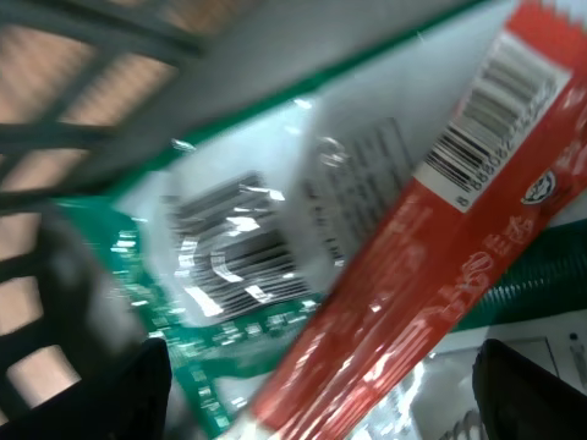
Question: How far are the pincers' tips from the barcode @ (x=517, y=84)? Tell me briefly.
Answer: Straight-line range from the fingertips to the barcode @ (x=517, y=84): 3.0 in.

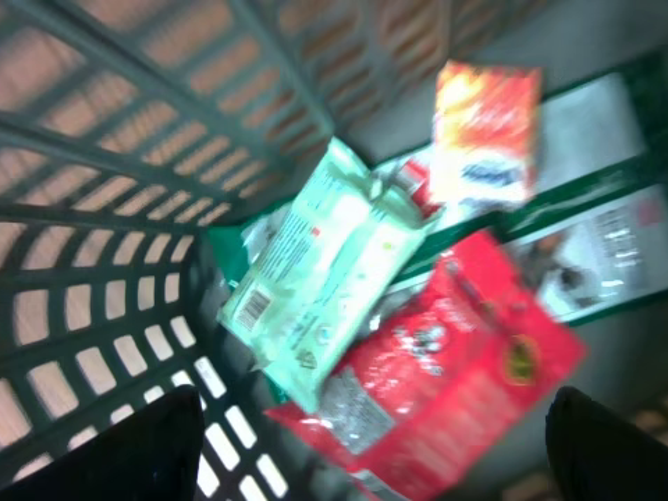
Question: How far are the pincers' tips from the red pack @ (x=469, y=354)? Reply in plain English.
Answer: Straight-line range from the fingertips to the red pack @ (x=469, y=354): 6.3 in.

